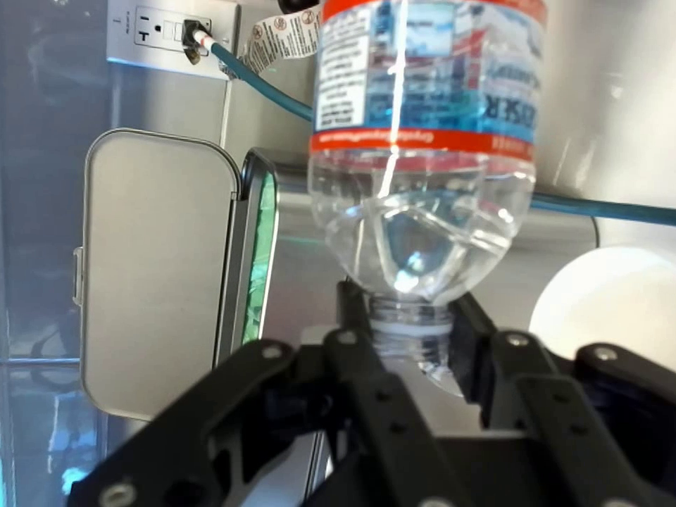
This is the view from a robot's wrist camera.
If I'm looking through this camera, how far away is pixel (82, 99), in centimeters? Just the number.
45.8
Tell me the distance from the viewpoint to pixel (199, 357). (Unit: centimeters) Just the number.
39.3
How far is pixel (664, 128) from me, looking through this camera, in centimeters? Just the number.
29.8
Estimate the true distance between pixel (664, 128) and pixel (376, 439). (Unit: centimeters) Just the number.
29.2
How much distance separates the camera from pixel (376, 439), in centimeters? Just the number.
8.4
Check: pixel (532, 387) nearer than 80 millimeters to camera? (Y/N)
N
